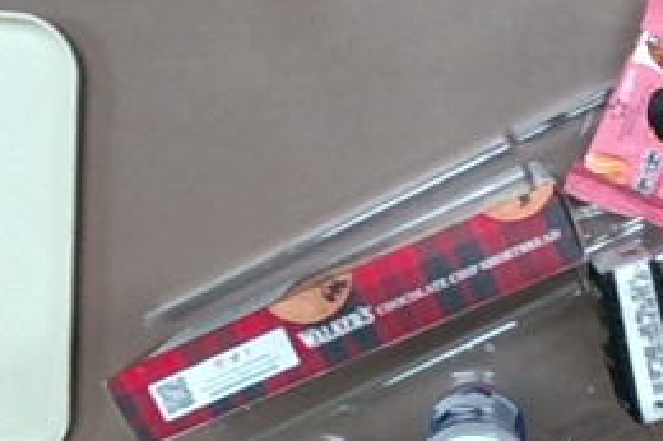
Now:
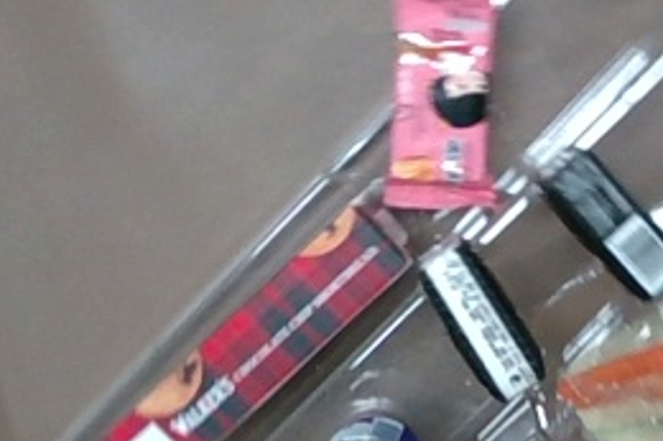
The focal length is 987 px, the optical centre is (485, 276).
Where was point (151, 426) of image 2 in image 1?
[279, 330]
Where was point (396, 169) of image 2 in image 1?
[590, 161]
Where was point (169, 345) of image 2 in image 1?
[300, 250]
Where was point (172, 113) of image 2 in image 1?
[375, 29]
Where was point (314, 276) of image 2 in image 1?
[491, 239]
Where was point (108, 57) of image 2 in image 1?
out of view
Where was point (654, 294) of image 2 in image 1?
out of view
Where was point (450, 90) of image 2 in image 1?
out of view
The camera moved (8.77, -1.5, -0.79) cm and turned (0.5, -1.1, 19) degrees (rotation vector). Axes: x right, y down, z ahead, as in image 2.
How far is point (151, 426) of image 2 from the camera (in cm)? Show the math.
In image 1: (279, 330)
Lens distortion: small
Corrected for the turn = (279, 330) rotated by (-0.5, 1.1, -19) degrees = (328, 399)
Shift in x = 328 - 151 = 177 px
Pixels from centre = 328 - 485 = -157 px
Depth = (focal length * move right - pixels from centre * move ahead) / shift = (987 * 8.77 - (-157) * (-0.79)) / 177 = (8655.99 - 124.03) / 177 = 8531.96 / 177 = 48.2 cm
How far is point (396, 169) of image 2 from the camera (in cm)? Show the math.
In image 1: (590, 161)
Lens distortion: small
Corrected for the turn = (590, 161) rotated by (-0.5, 1.1, -19) degrees = (567, 138)
Shift in x = 567 - 396 = 171 px
Pixels from centre = 567 - 485 = 82 px
Depth = (focal length * move right - pixels from centre * move ahead) / shift = (987 * 8.77 - 82 * (-0.79)) / 171 = (8655.99 - (-64.78)) / 171 = 8720.77 / 171 = 51.0 cm
